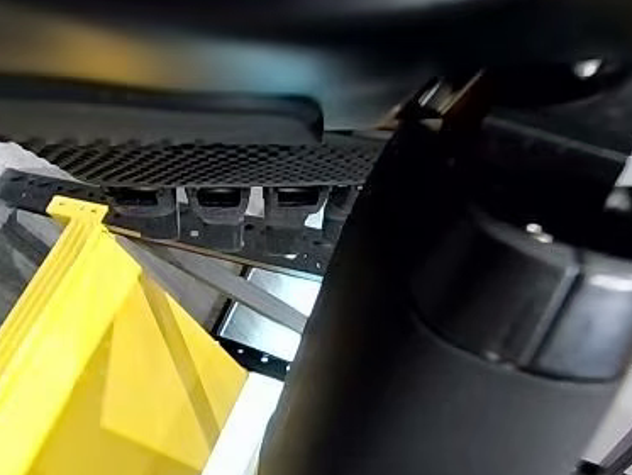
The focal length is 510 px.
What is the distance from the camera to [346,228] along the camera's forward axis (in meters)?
0.067

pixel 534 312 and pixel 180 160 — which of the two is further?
pixel 180 160

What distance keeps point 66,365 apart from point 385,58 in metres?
0.555

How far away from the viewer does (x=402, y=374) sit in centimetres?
5.7

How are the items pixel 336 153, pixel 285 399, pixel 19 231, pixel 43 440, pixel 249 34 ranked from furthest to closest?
pixel 19 231
pixel 43 440
pixel 336 153
pixel 285 399
pixel 249 34

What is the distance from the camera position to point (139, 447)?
63.4 centimetres

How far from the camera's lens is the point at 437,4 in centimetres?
4.9

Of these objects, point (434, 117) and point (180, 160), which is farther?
point (180, 160)

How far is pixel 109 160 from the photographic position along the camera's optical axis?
96 millimetres

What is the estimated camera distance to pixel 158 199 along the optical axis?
0.482ft

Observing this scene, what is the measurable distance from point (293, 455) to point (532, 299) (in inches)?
1.39

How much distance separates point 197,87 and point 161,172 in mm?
50

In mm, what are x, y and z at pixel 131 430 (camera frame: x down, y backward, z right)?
(247, -616, -237)

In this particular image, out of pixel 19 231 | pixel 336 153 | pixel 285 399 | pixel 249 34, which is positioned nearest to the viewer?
pixel 249 34

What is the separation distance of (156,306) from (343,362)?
60.0cm

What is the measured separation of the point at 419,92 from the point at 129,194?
10.3cm

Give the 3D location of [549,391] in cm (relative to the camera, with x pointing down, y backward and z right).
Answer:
(1.6, -5.6, 2.5)

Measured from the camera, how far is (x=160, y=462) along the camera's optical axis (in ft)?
2.218

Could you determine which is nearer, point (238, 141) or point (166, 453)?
point (238, 141)

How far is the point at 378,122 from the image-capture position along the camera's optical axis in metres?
0.066

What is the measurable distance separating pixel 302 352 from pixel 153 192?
0.090 meters

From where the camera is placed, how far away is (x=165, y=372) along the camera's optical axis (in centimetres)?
65.5

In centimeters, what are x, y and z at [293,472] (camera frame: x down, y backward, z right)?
(3.1, -6.5, -0.3)
